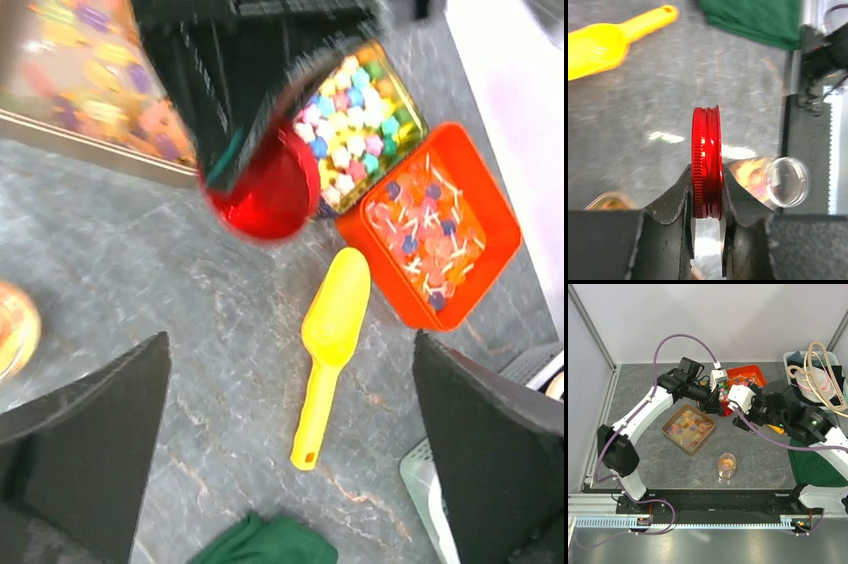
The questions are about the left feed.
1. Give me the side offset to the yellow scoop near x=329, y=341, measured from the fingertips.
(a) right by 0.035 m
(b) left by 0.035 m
(a) right by 0.035 m
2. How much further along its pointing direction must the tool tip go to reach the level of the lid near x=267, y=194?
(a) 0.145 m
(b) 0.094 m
(b) 0.094 m
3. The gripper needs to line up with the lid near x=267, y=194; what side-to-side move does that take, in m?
Left by 0.012 m
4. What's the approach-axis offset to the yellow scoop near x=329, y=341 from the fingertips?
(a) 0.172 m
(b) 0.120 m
(a) 0.172 m
